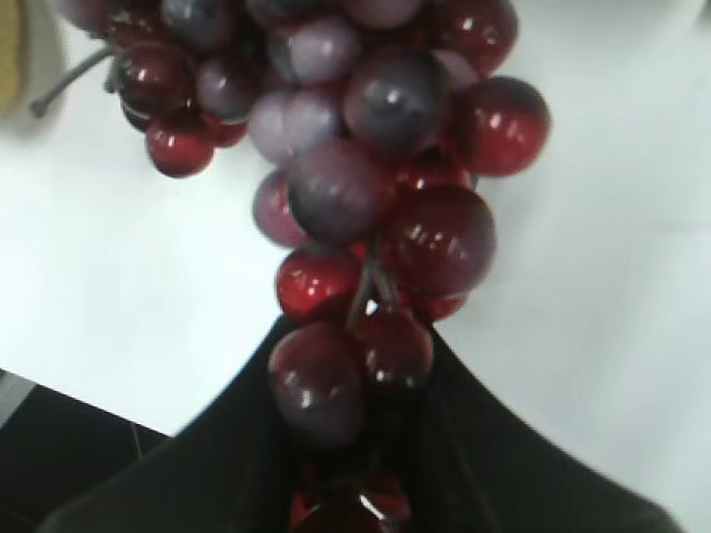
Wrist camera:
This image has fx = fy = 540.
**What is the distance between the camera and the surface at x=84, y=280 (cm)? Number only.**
24.5

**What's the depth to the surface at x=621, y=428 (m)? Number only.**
0.228

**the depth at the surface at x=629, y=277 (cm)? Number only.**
21.5

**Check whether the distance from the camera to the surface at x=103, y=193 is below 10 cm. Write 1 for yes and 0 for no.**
0

